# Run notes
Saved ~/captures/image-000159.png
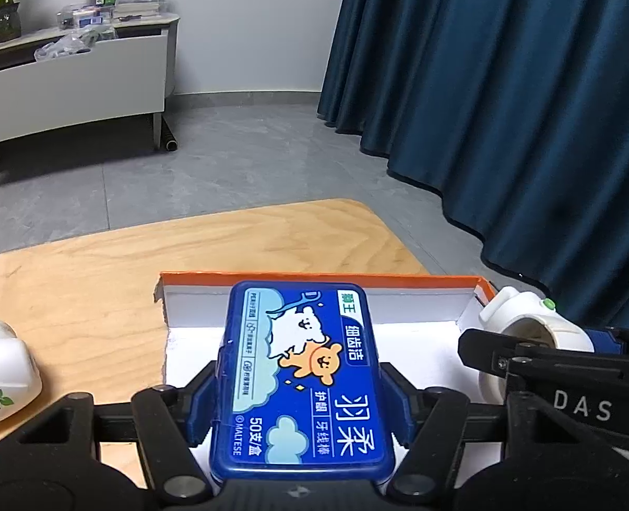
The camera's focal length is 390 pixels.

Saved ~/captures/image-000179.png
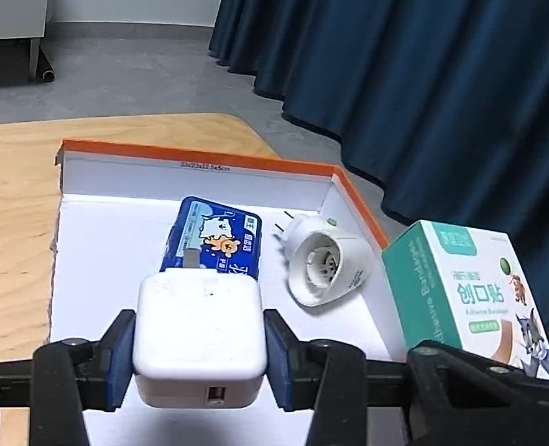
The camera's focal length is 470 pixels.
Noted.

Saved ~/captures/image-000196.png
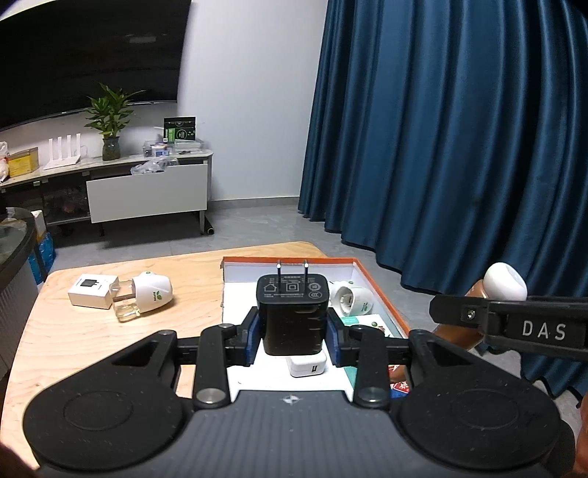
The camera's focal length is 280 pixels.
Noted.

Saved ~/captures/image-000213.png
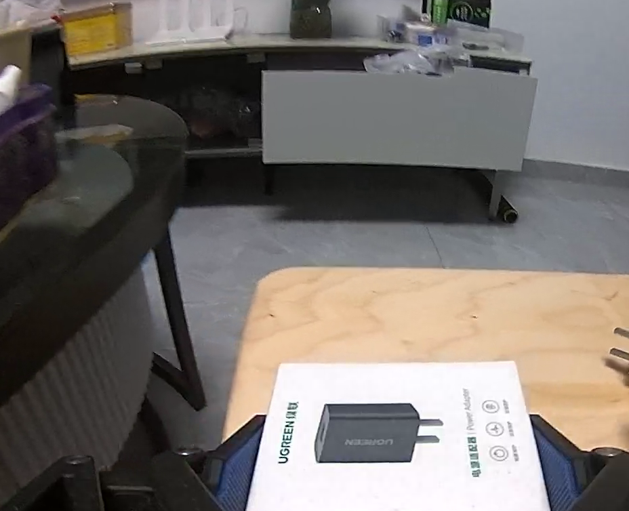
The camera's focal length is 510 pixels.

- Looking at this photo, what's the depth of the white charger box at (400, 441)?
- 10.9 centimetres
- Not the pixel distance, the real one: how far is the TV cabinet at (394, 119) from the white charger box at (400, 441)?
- 103.3 centimetres
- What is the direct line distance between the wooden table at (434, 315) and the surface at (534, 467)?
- 19.9 centimetres
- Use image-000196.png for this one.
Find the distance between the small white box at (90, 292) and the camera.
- 32.3 centimetres
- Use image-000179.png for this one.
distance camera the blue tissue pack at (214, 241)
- 29.1 centimetres
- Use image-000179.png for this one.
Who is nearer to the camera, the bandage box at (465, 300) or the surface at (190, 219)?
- The bandage box at (465, 300)
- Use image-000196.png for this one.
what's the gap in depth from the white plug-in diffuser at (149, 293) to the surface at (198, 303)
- 5.1 centimetres
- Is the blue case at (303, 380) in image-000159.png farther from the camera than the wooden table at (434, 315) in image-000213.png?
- No
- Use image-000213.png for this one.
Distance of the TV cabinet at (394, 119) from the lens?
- 107.2 centimetres
